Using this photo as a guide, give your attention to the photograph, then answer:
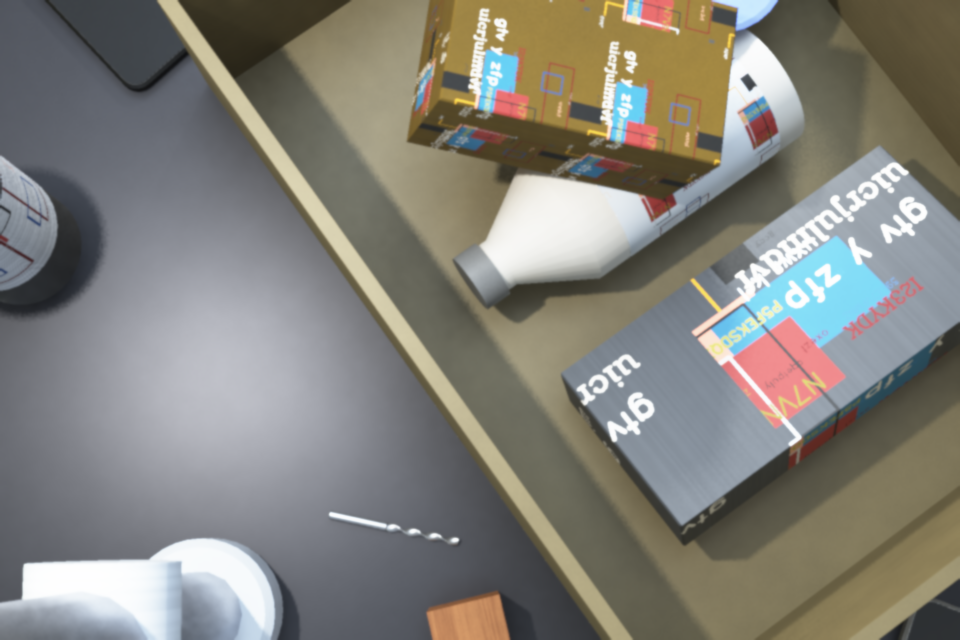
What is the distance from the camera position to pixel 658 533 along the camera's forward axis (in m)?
0.652

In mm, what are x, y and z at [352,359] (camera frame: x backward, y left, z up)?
(-668, 65, -20)

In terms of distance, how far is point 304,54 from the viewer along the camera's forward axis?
2.261 ft

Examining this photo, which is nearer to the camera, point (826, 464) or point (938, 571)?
point (938, 571)

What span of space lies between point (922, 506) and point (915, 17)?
240mm

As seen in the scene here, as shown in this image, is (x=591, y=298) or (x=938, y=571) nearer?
(x=938, y=571)

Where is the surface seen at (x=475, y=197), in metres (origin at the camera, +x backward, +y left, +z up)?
(-0.678, 0.002, 0.063)

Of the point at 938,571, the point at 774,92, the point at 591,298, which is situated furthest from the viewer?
the point at 591,298

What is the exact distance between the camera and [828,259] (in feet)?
2.058

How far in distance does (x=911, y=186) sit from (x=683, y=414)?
0.160m

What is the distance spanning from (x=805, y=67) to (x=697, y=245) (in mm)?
112

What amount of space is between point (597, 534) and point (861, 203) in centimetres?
20.7

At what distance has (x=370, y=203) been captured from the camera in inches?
26.66

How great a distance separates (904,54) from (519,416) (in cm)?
26.6

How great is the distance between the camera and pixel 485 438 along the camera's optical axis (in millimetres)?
542

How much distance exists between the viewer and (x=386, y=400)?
66.4cm

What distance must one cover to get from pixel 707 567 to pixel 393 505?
0.159 m

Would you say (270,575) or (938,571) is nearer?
(938,571)

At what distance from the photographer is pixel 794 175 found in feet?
2.232

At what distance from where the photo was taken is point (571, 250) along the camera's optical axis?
61.5cm

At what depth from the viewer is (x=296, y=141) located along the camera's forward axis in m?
0.682

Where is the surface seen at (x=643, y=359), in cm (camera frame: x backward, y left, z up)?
(-62.4, -7.8, -1.9)

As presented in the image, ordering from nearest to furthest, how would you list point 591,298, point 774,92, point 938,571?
point 938,571, point 774,92, point 591,298
